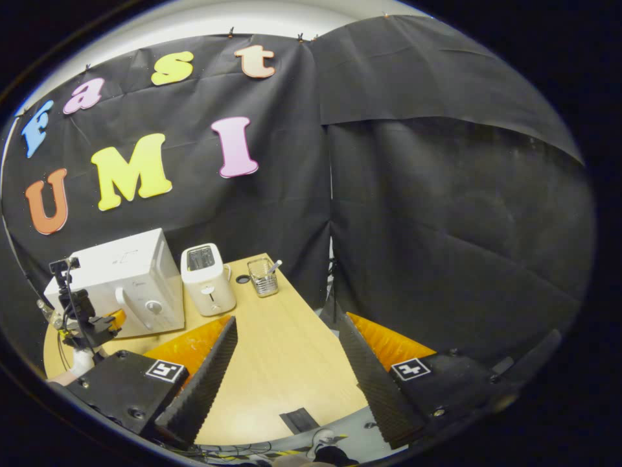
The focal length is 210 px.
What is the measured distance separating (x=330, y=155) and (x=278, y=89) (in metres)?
0.456

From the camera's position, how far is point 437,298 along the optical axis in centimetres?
63.3

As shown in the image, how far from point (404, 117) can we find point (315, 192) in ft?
2.019

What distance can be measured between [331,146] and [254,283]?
0.770m

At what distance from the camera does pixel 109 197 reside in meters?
0.518

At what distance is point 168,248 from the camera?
595 millimetres

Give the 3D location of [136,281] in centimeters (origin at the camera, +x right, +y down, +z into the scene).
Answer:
(-38.7, 12.2, 32.5)

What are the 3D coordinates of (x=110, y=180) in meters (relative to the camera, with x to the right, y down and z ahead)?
(-0.796, -0.261, 0.502)

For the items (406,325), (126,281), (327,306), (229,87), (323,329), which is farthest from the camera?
(327,306)

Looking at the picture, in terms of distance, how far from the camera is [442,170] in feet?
1.637

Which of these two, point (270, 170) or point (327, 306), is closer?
point (270, 170)

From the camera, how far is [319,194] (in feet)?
3.406

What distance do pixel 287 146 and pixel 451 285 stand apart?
3.044 ft

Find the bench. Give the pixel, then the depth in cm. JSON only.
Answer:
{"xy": [278, 363], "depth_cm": 39.4}

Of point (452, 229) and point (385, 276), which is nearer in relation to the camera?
point (452, 229)

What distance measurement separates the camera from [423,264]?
26.33 inches

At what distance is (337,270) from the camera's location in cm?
123.7

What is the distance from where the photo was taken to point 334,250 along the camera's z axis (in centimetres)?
119.2
